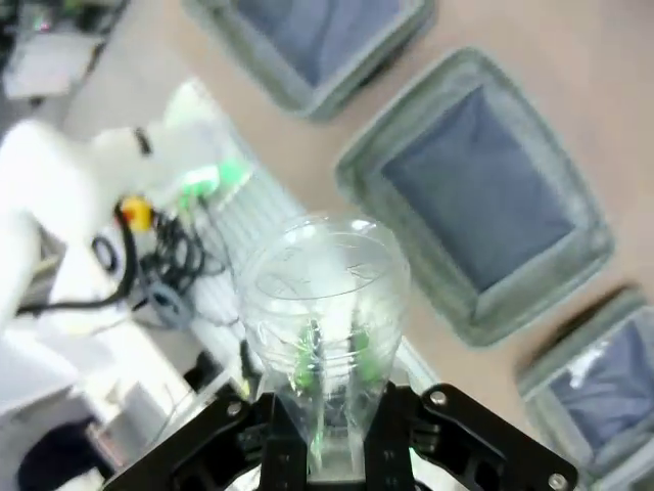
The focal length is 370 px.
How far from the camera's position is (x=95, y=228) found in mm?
433

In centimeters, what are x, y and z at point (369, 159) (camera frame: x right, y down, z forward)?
(5.7, -11.7, 45.3)

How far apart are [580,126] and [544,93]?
2.34 inches

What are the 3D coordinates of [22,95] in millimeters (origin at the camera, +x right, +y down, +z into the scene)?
(-1861, -977, 1612)

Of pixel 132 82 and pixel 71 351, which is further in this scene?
pixel 132 82

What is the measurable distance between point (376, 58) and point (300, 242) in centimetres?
33.9

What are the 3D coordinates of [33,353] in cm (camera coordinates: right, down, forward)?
(-64.3, 22.0, 62.7)

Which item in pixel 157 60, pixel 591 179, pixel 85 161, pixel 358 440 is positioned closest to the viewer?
pixel 358 440

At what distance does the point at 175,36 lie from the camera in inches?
20.36

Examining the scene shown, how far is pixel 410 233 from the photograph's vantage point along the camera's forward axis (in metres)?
0.467

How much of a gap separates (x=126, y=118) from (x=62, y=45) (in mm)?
674

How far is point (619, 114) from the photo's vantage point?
12.77 inches

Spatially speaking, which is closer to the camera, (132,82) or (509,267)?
(509,267)

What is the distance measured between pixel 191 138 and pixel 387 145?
0.403 metres

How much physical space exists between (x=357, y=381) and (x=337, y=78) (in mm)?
355

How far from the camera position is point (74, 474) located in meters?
1.067

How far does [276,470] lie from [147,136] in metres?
0.609

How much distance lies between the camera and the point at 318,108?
396 millimetres

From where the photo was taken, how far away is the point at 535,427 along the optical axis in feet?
1.314

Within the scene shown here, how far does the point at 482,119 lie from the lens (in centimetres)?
39.1

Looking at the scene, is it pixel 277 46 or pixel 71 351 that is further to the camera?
pixel 71 351

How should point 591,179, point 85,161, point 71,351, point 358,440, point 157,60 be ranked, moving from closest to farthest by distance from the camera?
1. point 358,440
2. point 591,179
3. point 85,161
4. point 71,351
5. point 157,60

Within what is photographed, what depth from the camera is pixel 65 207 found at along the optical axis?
15.53 inches
